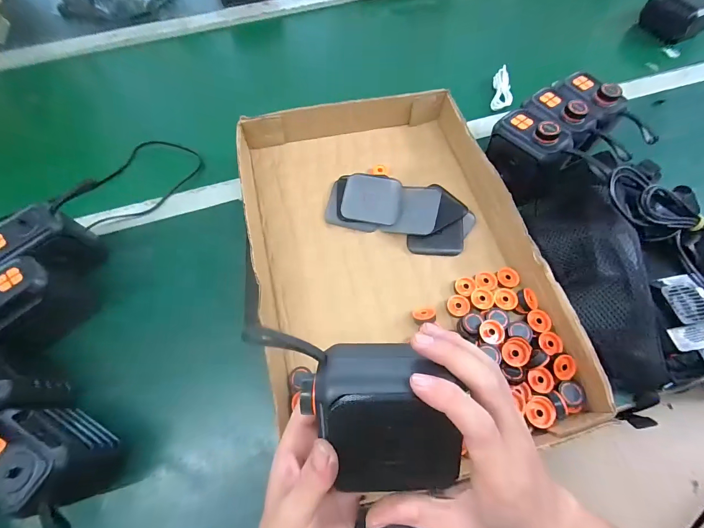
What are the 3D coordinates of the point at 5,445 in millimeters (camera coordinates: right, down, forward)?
(-285, 149, 268)

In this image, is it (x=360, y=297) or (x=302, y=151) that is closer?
(x=360, y=297)

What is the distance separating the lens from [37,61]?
704mm

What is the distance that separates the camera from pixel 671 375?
33.6 centimetres

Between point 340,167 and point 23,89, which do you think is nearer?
point 340,167

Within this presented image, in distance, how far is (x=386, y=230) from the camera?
436mm

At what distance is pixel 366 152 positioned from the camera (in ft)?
1.663

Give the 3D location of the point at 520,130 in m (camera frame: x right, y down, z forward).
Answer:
(0.206, -0.163, 0.398)

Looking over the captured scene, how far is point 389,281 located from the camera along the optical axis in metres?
0.415

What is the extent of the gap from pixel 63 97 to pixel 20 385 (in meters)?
0.800

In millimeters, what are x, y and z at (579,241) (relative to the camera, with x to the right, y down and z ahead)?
(261, -26, 374)

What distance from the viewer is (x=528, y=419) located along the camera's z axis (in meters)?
0.319

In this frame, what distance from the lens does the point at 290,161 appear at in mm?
485

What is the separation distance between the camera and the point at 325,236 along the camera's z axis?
1.423 ft

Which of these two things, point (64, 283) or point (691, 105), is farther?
point (691, 105)

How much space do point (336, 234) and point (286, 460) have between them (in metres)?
0.276

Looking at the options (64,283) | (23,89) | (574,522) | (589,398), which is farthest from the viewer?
(23,89)

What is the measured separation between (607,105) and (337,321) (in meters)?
0.433

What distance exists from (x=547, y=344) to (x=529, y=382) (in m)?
0.047

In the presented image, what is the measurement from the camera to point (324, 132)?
1.643 feet

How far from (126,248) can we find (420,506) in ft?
1.456

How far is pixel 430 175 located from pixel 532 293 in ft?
0.720

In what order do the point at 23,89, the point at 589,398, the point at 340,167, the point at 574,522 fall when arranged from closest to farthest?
the point at 574,522 → the point at 589,398 → the point at 340,167 → the point at 23,89
